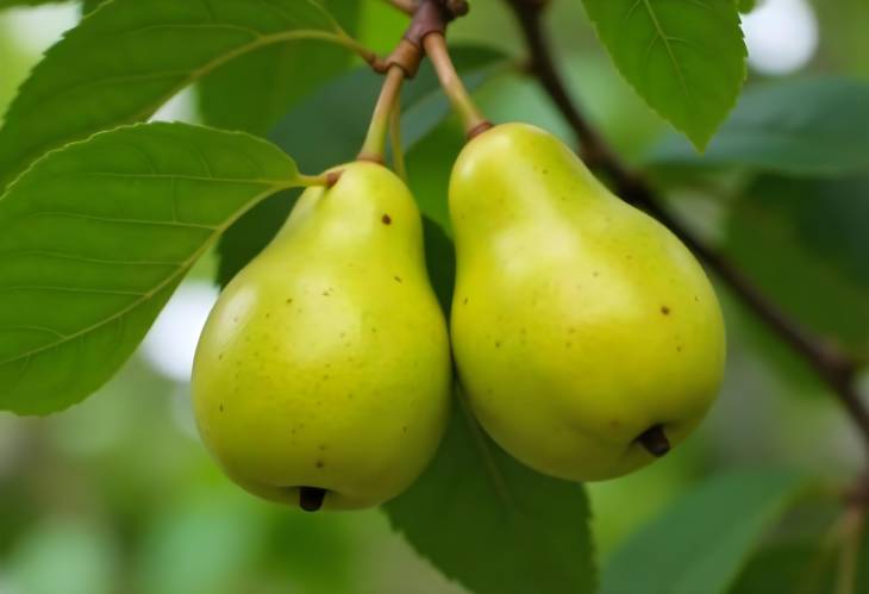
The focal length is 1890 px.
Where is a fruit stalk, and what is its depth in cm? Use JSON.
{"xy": [382, 116], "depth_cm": 47.4}
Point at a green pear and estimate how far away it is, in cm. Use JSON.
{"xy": [574, 313], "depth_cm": 41.3}
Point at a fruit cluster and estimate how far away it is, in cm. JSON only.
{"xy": [514, 338], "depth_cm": 41.6}
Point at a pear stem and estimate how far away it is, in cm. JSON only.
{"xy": [454, 85], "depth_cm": 47.8}
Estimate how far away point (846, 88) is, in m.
0.700
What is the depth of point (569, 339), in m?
0.412
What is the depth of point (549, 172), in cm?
45.0
